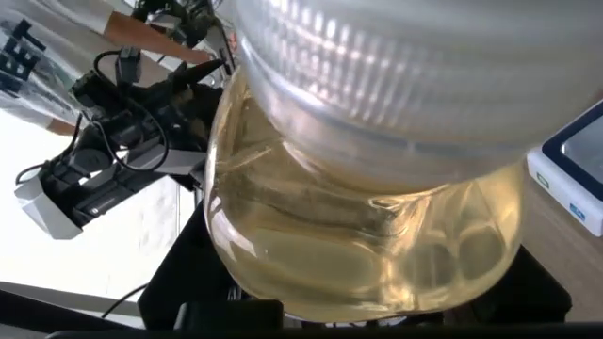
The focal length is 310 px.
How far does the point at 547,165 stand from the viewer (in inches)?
12.29

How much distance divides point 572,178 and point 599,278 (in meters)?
0.10

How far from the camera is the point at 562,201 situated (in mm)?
307

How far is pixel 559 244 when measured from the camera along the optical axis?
32.0 cm

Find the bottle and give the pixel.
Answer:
(377,188)

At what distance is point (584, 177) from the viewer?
289 millimetres

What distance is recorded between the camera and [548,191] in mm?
321

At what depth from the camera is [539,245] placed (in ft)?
1.08

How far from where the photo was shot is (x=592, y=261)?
29.9 cm

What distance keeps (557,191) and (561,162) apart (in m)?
0.03

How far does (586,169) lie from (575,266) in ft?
0.32

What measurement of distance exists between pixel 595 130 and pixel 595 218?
0.09 meters

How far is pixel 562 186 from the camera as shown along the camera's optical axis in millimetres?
296

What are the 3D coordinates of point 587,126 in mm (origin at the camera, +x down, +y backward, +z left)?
(-39, -302, -284)

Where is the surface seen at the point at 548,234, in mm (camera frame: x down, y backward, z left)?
(74, -330, -269)
